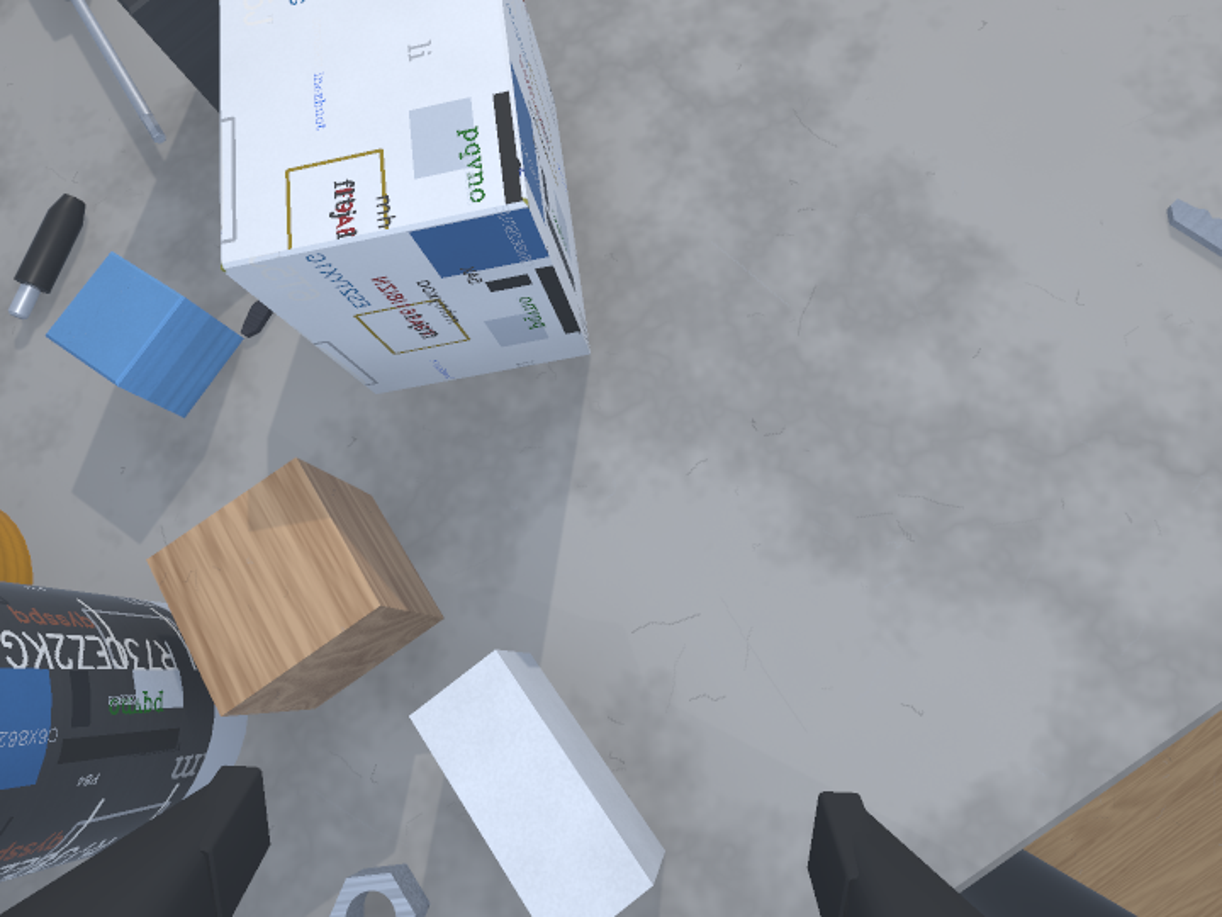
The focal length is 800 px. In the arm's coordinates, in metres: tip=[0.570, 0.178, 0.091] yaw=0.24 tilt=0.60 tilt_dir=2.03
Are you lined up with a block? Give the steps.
Block: pixel (538, 790)
Going straight down, the gripper lands at: (559, 803)
Gap right in the picture ≈ -0.004 m
Gap up in the picture ≈ 0.003 m
Picture right, in the arm's axes = (cos(yaw), sin(yaw)) = (cos(0.24), sin(0.24)) = (0.971, 0.238)
Picture up, in the arm's axes = (-sin(yaw), cos(yaw)) = (-0.238, 0.971)
Move = gap right * picture right + gap up * picture up = -0.004 * (0.971, 0.238) + 0.003 * (-0.238, 0.971) = (-0.005, 0.002) m
New position = tip + move = (0.570, 0.178) + (-0.005, 0.002) = (0.565, 0.180) m
Length of the move = sqrt((-0.005)^2 + 0.002^2) = 0.005 m
Lined up (within 0.02 m)? 0.005 < 0.02, so yes
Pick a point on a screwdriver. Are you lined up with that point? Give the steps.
Screwdriver: pixel (119, 72)
Going straight down, the gripper lands at: (559, 803)
Gap right in the picture ≈ -0.167 m
Gap up in the picture ≈ 0.215 m
Picture right, in the arm's axes = (cos(yaw), sin(yaw)) = (cos(0.24), sin(0.24)) = (0.971, 0.238)
Picture up, in the arm's axes = (-sin(yaw), cos(yaw)) = (-0.238, 0.971)
Move = gap right * picture right + gap up * picture up = -0.167 * (0.971, 0.238) + 0.215 * (-0.238, 0.971) = (-0.213, 0.169) m
New position = tip + move = (0.570, 0.178) + (-0.213, 0.169) = (0.357, 0.347) m
Length of the move = sqrt((-0.213)^2 + 0.169^2) = 0.272 m
Lined up (within 0.02 m)? 0.272 >= 0.02, so no
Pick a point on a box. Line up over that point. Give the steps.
Box: pixel (397, 184)
Going straight down, the gripper lands at: (559, 803)
Gap right in the picture ≈ -0.031 m
Gap up in the picture ≈ 0.121 m
Picture right, in the arm's axes = (cos(yaw), sin(yaw)) = (cos(0.24), sin(0.24)) = (0.971, 0.238)
Picture up, in the arm's axes = (-sin(yaw), cos(yaw)) = (-0.238, 0.971)
Move = gap right * picture right + gap up * picture up = -0.031 * (0.971, 0.238) + 0.121 * (-0.238, 0.971) = (-0.059, 0.110) m
New position = tip + move = (0.570, 0.178) + (-0.059, 0.110) = (0.511, 0.288) m
Length of the move = sqrt((-0.059)^2 + 0.110^2) = 0.125 m
Lined up to begin with (within 0.02 m)? 0.125 >= 0.02, so no
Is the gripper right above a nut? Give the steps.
Nut: pixel (386, 882)
Going straight down, the gripper lands at: (559, 803)
Gap right in the picture ≈ -0.046 m
Gap up in the picture ≈ -0.023 m
Picture right, in the arm's axes = (cos(yaw), sin(yaw)) = (cos(0.24), sin(0.24)) = (0.971, 0.238)
Picture up, in the arm's axes = (-sin(yaw), cos(yaw)) = (-0.238, 0.971)
Move = gap right * picture right + gap up * picture up = -0.046 * (0.971, 0.238) + (-0.023) * (-0.238, 0.971) = (-0.039, -0.033) m
New position = tip + move = (0.570, 0.178) + (-0.039, -0.033) = (0.531, 0.145) m
Length of the move = sqrt((-0.039)^2 + (-0.033)^2) = 0.051 m
Lined up (within 0.02 m)? 0.051 >= 0.02, so no
